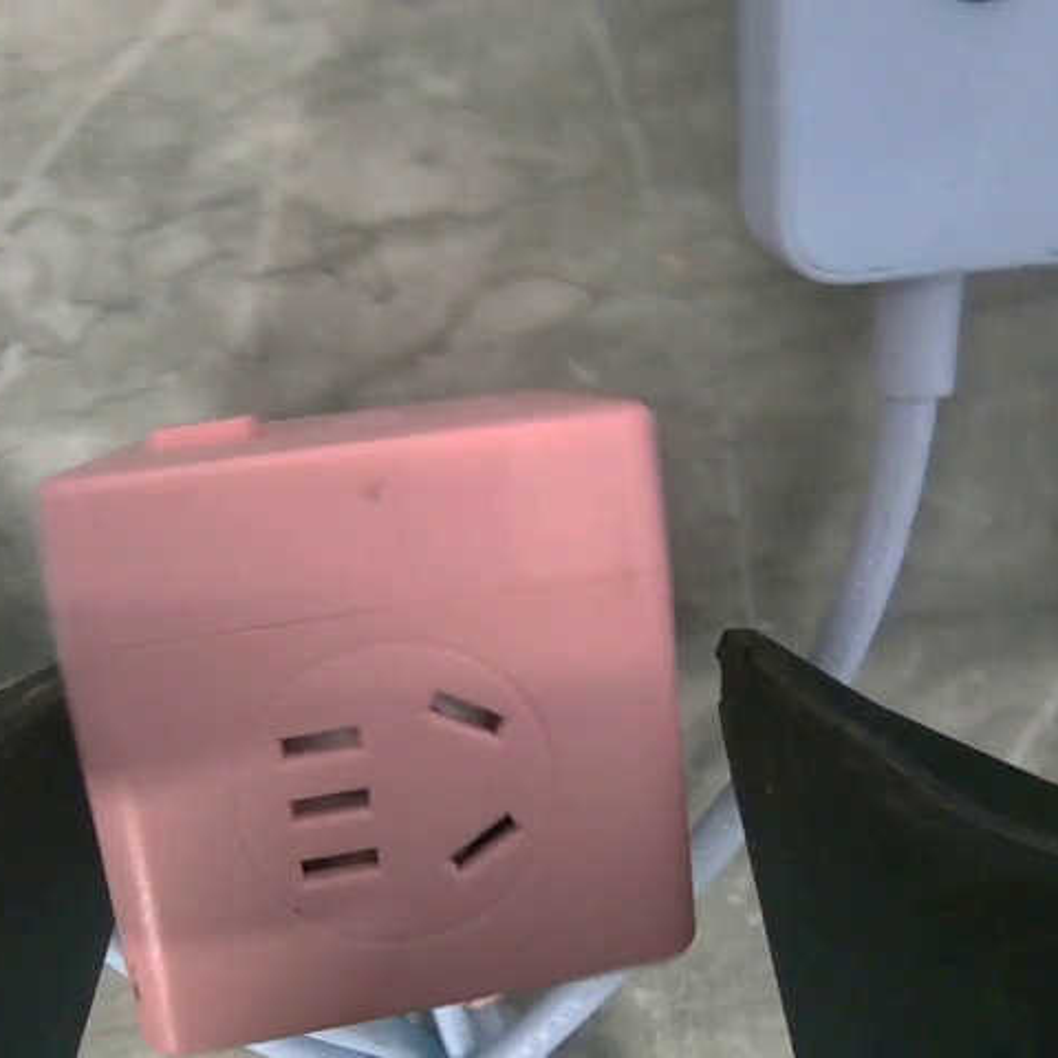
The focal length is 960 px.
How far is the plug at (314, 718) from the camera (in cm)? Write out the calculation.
Real size ≈ 5.8 cm
Edges: (82, 757), (673, 659)
Apparent size = √((673 − 82)² + (757 − 659)²) = 599 px
Distance = focal length × real size ÷ apparent size = 960 × 5.8 ÷ 599 = 9.3 cm
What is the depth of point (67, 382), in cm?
14.9
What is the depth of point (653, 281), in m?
0.139
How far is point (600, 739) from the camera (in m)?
0.095
